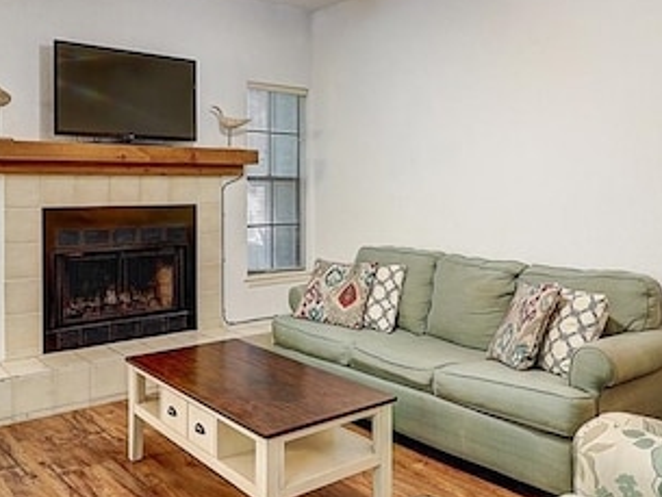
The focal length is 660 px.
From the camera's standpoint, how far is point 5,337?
3.94 meters

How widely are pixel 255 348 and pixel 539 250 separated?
5.51 ft

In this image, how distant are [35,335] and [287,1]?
2.94 metres

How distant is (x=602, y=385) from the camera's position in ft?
8.89

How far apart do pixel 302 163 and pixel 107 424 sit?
2.55m

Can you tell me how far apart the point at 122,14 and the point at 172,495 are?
3015 millimetres

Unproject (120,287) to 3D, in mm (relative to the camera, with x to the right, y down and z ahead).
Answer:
(-1389, 247, 4366)

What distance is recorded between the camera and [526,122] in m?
3.75

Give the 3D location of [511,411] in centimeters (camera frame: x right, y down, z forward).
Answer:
(75, 67, 283)

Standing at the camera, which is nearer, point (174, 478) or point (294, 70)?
point (174, 478)

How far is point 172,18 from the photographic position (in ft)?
14.6

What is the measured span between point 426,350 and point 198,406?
1.35m

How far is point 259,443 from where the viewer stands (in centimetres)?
228

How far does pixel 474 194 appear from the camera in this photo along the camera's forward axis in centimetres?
407

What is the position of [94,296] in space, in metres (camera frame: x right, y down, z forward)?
(-1.53, 0.30, 4.27)

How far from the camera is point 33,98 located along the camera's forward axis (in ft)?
13.0

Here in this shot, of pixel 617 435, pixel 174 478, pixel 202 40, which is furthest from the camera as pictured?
pixel 202 40

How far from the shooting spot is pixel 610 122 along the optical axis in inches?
133

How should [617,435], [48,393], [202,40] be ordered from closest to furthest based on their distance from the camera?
[617,435], [48,393], [202,40]

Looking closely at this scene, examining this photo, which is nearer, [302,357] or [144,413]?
[144,413]

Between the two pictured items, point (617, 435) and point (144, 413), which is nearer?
point (617, 435)

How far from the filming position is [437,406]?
3.14 meters

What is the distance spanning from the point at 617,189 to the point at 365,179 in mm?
1890
